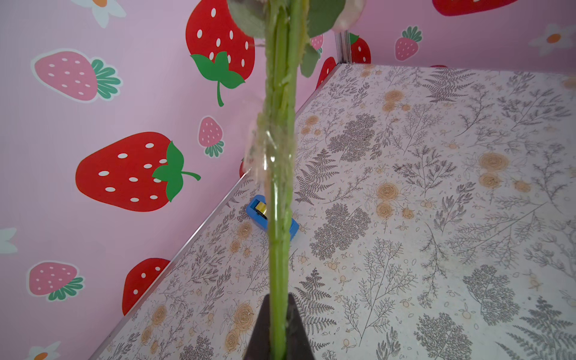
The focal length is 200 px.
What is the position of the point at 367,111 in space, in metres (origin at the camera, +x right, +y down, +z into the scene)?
(0.226, -0.184, 0.525)

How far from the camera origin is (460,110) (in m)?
0.429

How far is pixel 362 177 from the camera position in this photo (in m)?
0.435

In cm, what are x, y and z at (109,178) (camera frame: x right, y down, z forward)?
(-30.6, -1.3, 35.7)

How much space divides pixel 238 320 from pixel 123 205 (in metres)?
0.303

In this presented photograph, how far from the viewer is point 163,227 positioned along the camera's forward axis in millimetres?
460

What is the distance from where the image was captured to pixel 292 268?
39.5 centimetres

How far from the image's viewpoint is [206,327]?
15.81 inches

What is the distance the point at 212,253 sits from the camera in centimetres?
48.6

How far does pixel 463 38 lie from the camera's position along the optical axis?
48.7cm

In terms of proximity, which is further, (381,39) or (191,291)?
(381,39)

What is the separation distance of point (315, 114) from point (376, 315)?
0.481 metres

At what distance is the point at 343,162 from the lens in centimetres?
47.4

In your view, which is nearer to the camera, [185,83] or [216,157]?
[185,83]

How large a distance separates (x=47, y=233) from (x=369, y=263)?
0.531 meters

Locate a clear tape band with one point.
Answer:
[264, 152]

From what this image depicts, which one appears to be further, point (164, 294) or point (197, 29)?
point (164, 294)

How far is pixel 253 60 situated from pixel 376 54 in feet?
1.347
